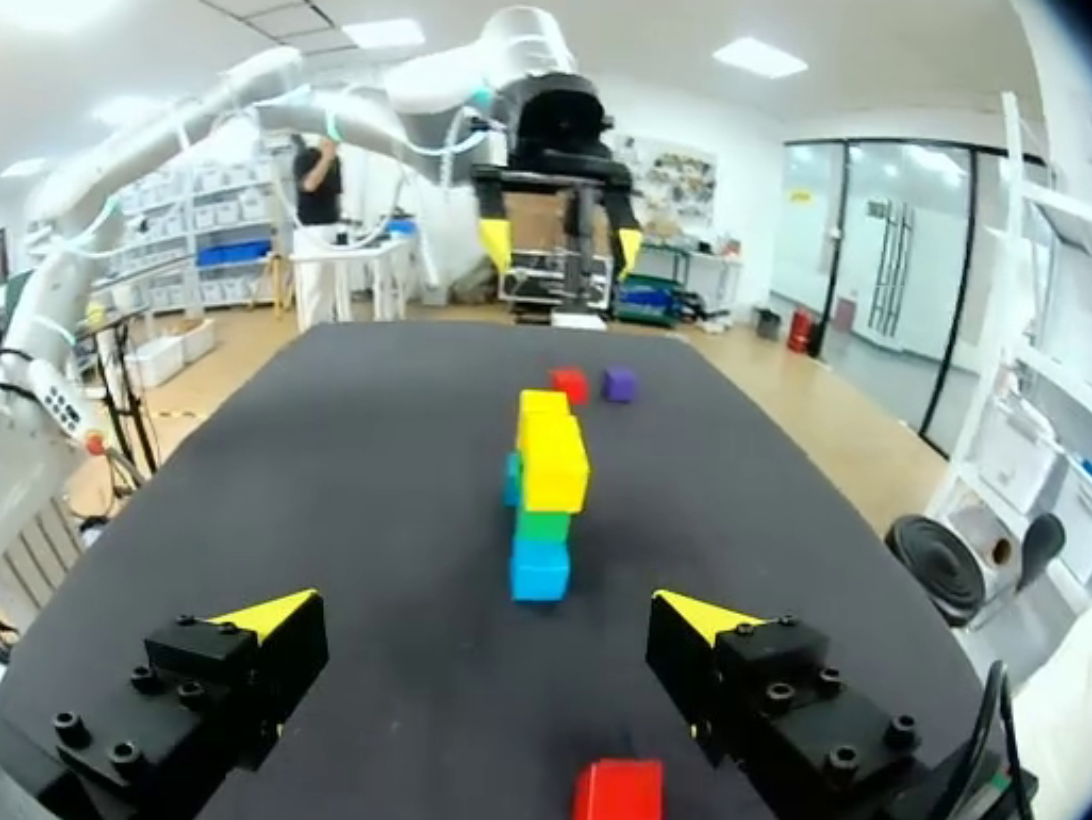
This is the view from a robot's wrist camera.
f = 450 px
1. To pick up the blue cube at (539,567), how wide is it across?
32 mm
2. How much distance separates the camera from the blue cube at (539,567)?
245 mm
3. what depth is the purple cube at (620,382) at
507 mm
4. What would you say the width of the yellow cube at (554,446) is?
33 mm
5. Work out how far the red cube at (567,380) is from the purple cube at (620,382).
67 mm
